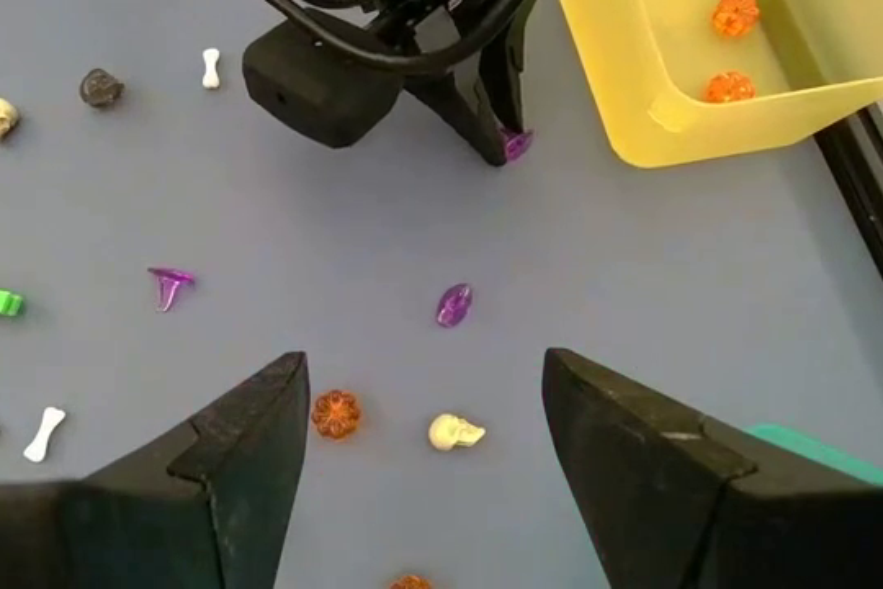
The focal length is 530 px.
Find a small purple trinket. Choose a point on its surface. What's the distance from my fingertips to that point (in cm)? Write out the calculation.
Where the fingertips would meet: at (424, 384), depth: about 10.9 cm
Small purple trinket: at (453, 305), depth: about 26.7 cm
Forward = object depth - fingertip depth = 26.7 - 10.9 = 15.8 cm
Right of the fingertips: about 3.0 cm
Down from the fingertips: about -1.3 cm
Total distance = sqrt(forward^2 + right^2 + down^2) = sqrt(15.8^2 + 3.0^2 + (-1.3)^2) = 16.1 cm
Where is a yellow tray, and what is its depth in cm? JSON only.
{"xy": [818, 54], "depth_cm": 27.9}
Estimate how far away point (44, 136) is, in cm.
30.4
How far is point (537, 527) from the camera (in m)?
0.239
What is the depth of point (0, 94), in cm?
31.3
